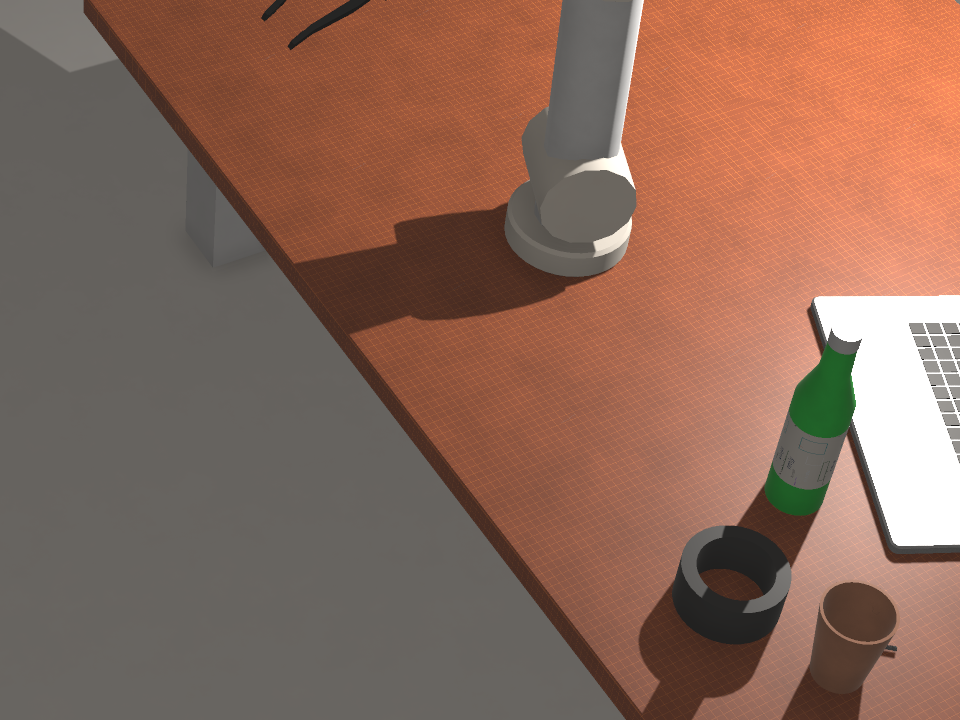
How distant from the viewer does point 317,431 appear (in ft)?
11.065

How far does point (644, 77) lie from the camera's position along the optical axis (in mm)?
2664

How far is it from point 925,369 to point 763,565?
0.362 metres

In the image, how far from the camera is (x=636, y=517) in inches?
85.65

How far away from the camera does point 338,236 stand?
2407 mm

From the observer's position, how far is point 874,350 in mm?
2362

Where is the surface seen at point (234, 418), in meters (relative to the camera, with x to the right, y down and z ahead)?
(-0.372, 0.089, 3.372)

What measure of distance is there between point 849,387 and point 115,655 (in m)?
1.325

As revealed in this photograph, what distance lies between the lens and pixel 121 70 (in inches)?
154.09

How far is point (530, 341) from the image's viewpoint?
2329 mm

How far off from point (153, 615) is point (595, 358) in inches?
40.52

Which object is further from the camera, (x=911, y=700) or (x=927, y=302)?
(x=927, y=302)

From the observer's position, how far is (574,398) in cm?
227.8

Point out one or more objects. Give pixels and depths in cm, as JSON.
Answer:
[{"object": "bottle", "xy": [816, 426], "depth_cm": 211.1}]

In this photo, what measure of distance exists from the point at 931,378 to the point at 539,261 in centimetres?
43.3

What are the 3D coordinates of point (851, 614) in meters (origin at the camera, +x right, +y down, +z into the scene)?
(0.344, 0.235, 2.056)

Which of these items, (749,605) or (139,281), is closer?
(749,605)

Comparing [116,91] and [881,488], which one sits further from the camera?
[116,91]
